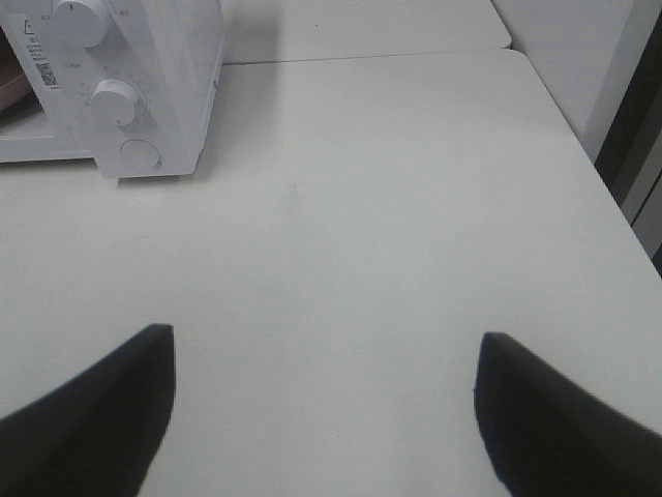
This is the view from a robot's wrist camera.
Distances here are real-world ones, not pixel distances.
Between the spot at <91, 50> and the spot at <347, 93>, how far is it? They're about 304 millimetres apart.
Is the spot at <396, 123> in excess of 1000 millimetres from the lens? No.
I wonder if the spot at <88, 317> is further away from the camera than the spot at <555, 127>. No.
